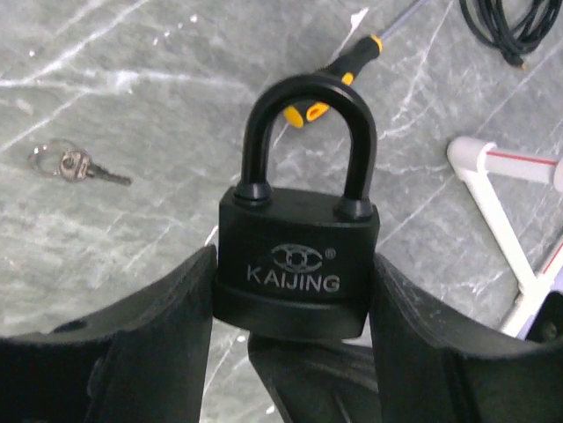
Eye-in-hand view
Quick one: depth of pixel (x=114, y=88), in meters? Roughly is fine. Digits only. 0.25
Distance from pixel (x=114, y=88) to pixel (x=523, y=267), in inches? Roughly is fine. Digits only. 23
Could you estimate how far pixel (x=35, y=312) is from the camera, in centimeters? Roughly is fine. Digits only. 26
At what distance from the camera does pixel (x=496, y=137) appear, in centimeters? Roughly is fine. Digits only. 45
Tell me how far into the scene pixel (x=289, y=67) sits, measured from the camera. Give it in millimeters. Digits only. 295
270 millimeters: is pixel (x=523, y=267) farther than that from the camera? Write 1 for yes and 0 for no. 1
